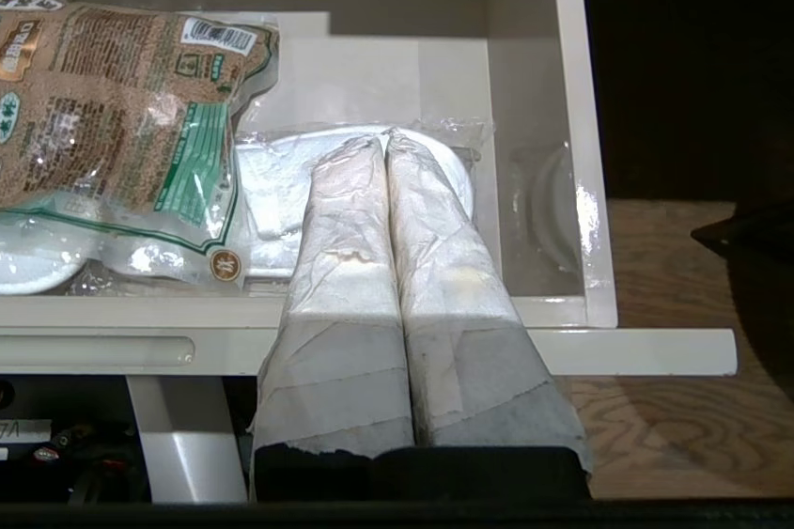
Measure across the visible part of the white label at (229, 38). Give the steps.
Actual size ≈ 5.2 cm
Endpoints: (184, 29), (254, 43)
Size in pixels = √((254 − 184)² + (43 − 29)²) = 71 px
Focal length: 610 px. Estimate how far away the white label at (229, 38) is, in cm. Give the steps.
Depth = focal length × actual size / size in pixels = 610 × 5.2 / 71 = 44.7 cm
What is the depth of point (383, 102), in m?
0.477
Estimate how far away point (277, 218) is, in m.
0.417
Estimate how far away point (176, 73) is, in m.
0.437
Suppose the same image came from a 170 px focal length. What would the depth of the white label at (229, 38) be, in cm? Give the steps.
Depth = focal length × actual size / size in pixels = 170 × 5.2 / 71 = 12.5 cm
